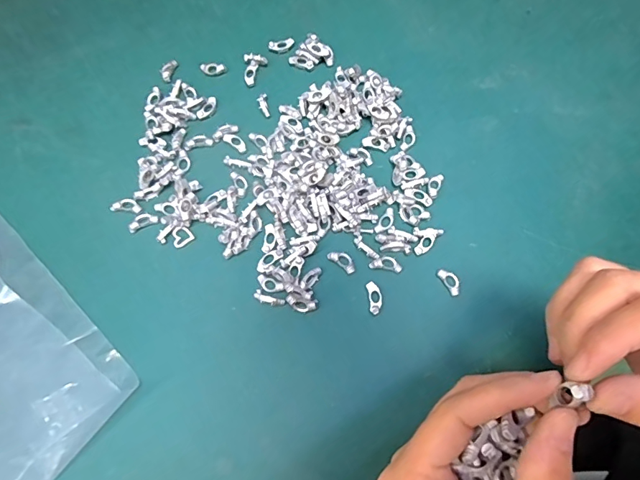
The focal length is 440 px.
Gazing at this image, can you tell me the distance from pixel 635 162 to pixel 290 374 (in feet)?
0.988

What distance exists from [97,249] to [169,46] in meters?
0.182

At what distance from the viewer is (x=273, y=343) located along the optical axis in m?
0.294

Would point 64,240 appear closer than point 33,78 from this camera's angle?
Yes

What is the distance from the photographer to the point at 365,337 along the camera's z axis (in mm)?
292

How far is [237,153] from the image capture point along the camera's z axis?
13.27 inches

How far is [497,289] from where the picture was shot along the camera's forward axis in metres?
0.291

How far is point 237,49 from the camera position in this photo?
0.370 metres

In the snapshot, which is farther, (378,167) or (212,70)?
(212,70)

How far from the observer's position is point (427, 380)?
0.281 metres

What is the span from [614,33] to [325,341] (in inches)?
13.90

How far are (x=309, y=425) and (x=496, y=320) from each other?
139 millimetres

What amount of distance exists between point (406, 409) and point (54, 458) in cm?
21.5

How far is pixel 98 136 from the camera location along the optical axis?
1.156ft

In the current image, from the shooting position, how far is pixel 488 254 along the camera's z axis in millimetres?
303

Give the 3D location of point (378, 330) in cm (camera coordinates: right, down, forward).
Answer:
(3.9, 6.0, 29.3)

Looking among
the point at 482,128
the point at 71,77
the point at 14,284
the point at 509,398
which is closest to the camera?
the point at 509,398

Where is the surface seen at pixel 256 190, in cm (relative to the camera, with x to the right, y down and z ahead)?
(-4.6, -3.6, 32.5)

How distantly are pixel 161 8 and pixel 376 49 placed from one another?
19.1 cm

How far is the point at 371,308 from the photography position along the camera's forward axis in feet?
0.956

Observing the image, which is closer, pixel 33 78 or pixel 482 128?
pixel 482 128

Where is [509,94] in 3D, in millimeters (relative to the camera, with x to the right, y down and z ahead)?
(154, -117, 347)

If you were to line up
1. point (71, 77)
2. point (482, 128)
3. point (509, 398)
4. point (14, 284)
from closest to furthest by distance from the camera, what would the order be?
point (509, 398) → point (14, 284) → point (482, 128) → point (71, 77)
